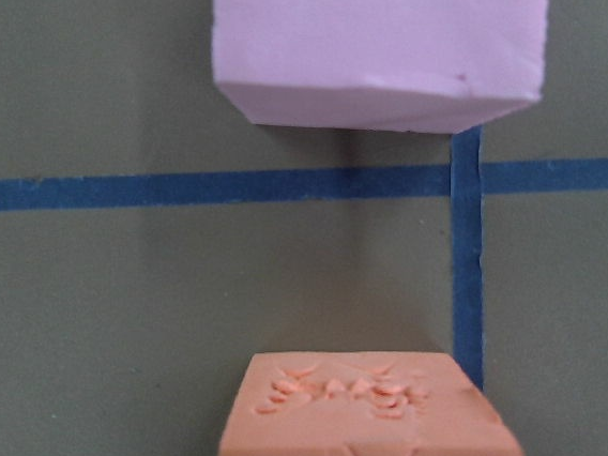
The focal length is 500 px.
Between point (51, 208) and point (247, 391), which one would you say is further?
point (51, 208)

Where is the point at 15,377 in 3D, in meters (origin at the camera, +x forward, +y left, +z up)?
(0.161, 0.092, -0.048)

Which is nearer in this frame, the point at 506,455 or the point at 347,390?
the point at 506,455

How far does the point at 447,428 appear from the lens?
0.11 meters

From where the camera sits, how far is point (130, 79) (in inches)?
5.98

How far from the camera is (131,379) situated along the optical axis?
0.525ft

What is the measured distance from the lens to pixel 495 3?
0.09 m

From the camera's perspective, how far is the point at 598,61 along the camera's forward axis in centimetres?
14.9

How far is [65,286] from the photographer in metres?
0.16

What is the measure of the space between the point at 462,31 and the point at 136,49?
0.331 ft

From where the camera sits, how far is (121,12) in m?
0.15

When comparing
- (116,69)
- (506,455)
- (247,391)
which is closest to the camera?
(506,455)

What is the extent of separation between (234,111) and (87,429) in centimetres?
11.2

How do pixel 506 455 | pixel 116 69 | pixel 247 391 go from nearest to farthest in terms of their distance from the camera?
pixel 506 455 < pixel 247 391 < pixel 116 69

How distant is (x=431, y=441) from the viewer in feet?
0.33

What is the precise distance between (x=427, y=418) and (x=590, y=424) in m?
0.08

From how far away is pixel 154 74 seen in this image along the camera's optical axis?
0.498 ft

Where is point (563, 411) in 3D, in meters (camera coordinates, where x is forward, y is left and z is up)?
(0.159, -0.084, -0.060)

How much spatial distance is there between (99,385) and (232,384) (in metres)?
0.04

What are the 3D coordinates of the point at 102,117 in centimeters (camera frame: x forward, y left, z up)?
(15.3, 6.1, 3.4)

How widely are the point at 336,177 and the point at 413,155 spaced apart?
2.5cm

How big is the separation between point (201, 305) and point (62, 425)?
61 mm

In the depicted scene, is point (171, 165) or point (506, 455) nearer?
point (506, 455)
